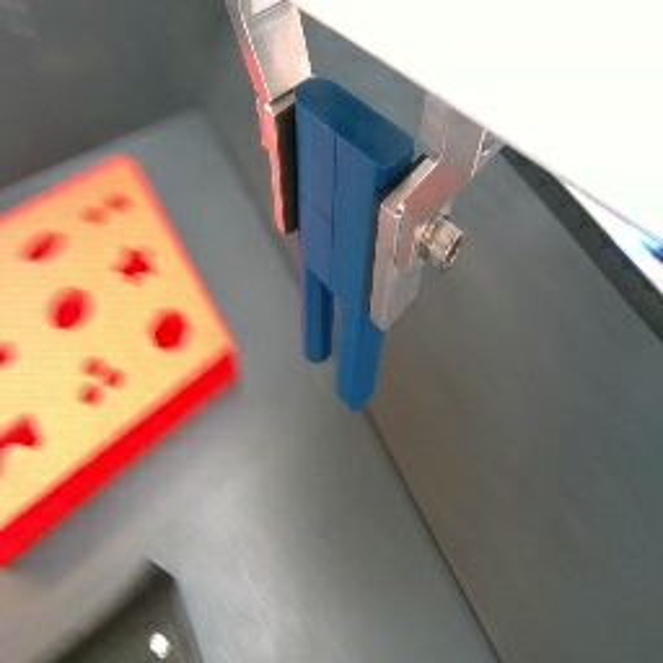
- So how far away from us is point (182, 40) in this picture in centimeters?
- 51.7 cm
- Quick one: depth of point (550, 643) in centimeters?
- 30.7 cm
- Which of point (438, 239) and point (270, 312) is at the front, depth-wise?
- point (438, 239)
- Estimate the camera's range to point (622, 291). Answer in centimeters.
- 28.5 cm
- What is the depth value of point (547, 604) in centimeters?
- 30.9 cm
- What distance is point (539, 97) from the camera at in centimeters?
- 6.2 cm
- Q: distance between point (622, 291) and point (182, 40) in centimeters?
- 52.8 cm
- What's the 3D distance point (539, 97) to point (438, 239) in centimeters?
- 4.4 cm
